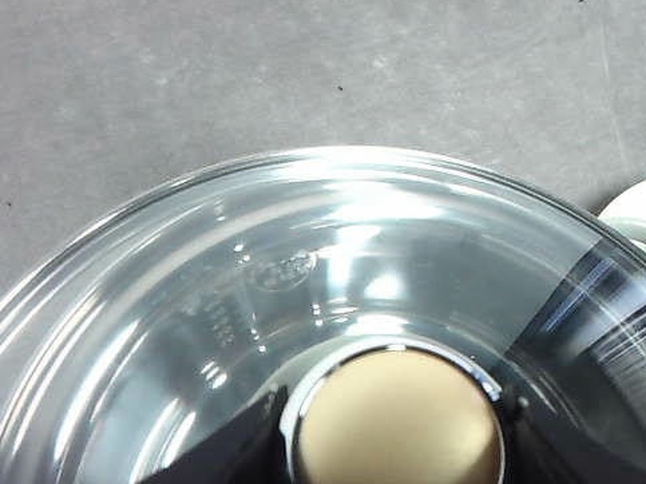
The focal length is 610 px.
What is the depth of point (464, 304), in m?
0.219
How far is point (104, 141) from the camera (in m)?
0.402
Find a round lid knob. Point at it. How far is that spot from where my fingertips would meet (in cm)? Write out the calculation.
Where the fingertips would meet: pixel (394, 404), depth ≈ 13.3 cm
Round lid knob: pixel (399, 457), depth ≈ 10.8 cm
Ahead = object depth − fingertip depth = 10.8 − 13.3 = -2.5 cm
Right of the fingertips ≈ 0.1 cm
Down from the fingertips ≈ 0.4 cm
Straight-line distance = √(ahead² + right² + down²) = √((-2.5)² + 0.1² + 0.4²) = 2.5 cm
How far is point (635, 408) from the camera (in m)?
0.208
